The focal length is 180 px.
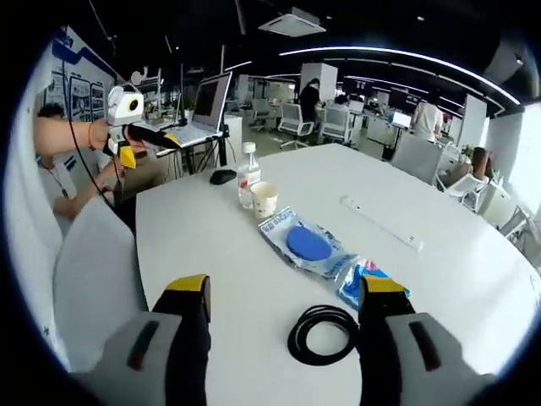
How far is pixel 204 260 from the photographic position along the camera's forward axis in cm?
32.7

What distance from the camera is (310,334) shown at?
0.216 metres

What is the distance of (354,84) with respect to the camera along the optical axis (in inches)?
112.31

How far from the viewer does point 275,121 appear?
428.8cm

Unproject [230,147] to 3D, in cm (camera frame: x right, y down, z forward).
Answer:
(-61.3, -60.3, 203.3)

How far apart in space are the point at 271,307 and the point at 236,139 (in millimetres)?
2065

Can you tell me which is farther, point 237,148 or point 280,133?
point 280,133

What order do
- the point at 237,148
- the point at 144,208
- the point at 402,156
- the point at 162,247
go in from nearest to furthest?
the point at 162,247
the point at 144,208
the point at 402,156
the point at 237,148

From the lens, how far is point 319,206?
1.682 ft

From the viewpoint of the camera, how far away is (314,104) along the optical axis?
3.064 m

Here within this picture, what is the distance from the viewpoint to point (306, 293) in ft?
0.932

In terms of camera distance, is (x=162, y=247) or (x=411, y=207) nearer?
(x=162, y=247)

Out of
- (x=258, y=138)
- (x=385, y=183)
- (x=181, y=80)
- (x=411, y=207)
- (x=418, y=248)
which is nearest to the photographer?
(x=418, y=248)

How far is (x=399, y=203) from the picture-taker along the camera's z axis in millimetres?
553

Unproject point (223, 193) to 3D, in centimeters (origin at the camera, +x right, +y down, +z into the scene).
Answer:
(-18.2, -1.3, 54.3)

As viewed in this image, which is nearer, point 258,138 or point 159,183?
point 159,183

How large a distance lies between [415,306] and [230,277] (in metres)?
0.380

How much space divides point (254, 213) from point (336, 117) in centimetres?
285.7

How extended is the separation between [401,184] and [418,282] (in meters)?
0.549

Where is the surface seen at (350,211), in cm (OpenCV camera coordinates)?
(20.7, 4.0, 50.4)

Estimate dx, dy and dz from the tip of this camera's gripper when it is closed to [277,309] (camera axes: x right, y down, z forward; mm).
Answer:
(-17, 131, 128)

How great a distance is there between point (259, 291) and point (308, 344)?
5.03 inches

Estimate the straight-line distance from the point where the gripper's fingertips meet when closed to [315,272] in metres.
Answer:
0.200

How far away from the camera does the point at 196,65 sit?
3533mm

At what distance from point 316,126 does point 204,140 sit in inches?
118.71

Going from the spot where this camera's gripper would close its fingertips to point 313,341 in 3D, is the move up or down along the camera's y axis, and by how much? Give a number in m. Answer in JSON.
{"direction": "down", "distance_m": 0.167}

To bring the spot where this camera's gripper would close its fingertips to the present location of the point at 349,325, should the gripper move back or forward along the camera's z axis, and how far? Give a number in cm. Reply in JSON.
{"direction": "forward", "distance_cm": 8.9}
